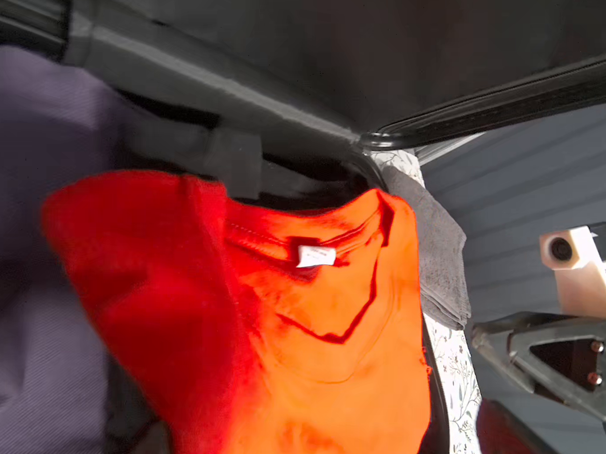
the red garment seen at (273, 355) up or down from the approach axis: down
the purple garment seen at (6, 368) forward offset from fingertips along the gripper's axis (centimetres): 3.1
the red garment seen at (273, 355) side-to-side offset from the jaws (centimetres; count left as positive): 2.8
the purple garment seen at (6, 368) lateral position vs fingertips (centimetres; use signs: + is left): 13.5
